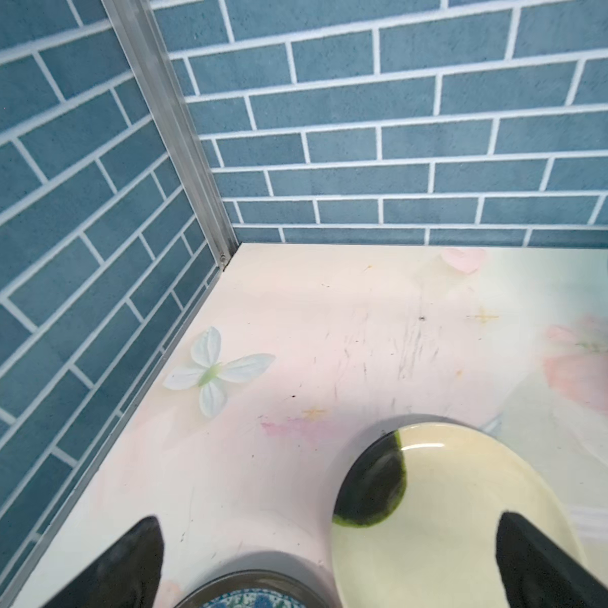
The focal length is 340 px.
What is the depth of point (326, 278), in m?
0.434
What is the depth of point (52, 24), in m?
0.301
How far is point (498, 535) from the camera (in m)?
0.096
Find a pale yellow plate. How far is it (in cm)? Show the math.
Location: (413, 530)
Endpoints: (334, 515), (566, 515)
Span in pixels = 566 - 334 = 232 px
Physical span: about 15.1 cm
Depth = focal length * physical span / span in pixels = 340 * 15.1 / 232 = 22.1 cm
